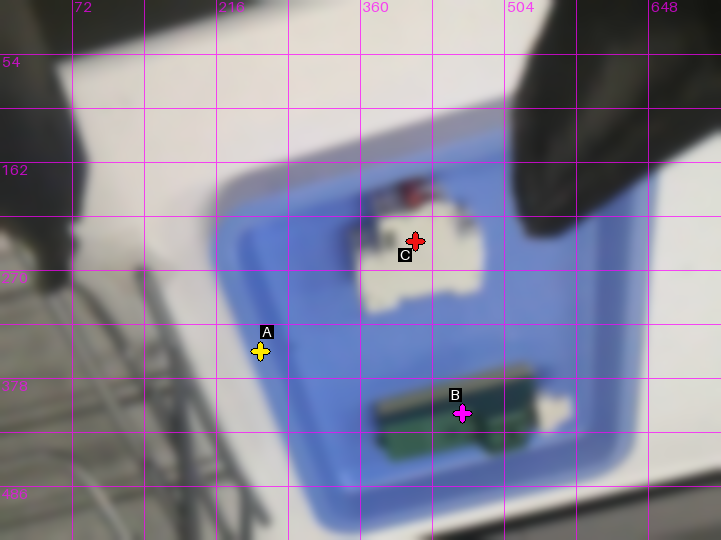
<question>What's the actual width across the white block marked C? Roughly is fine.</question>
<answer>I'd say 8 centimeters.</answer>
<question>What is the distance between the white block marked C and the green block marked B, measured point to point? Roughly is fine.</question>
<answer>My estimate is 16 centimeters.</answer>
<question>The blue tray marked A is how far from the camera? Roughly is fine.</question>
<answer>That's 47 centimeters.</answer>
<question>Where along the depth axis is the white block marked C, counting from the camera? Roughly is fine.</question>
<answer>42 centimeters from the camera.</answer>
